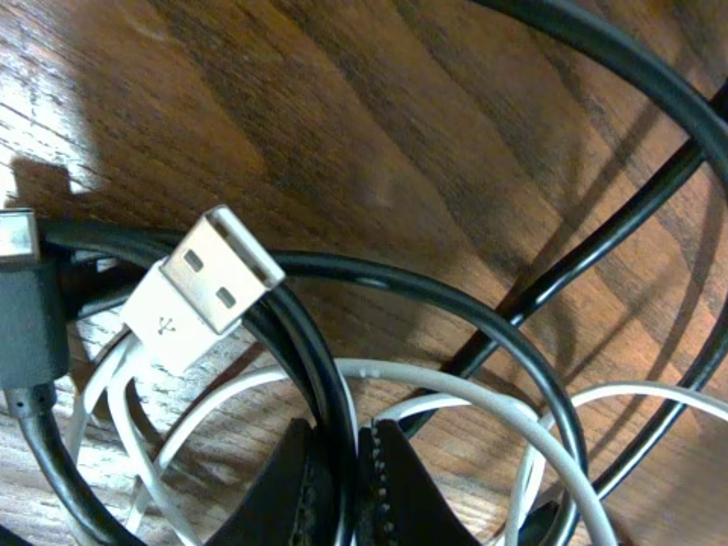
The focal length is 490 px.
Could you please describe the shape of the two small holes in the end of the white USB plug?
The two small holes are roughly rectangular.
Of the two, the spot at pixel (x=522, y=202) and the spot at pixel (x=141, y=241), which one is farther back?
spot at pixel (x=522, y=202)
So which is further, the black plug @ (x=8, y=304) or the spot at pixel (x=686, y=408)?
spot at pixel (x=686, y=408)
What's the depth of the spot at pixel (x=498, y=469) in this frame (mm)? Leave out the unit.
141
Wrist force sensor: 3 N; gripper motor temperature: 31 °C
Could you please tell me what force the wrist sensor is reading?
3 N
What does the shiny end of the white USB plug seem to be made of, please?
It seems to be made of metal.
Could you figure out which of the white flat USB plug @ (x=203, y=288) and the spot at pixel (x=426, y=420) is farther away?
spot at pixel (x=426, y=420)
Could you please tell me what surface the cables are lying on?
The cables are lying on a brown surface with a wood grain.
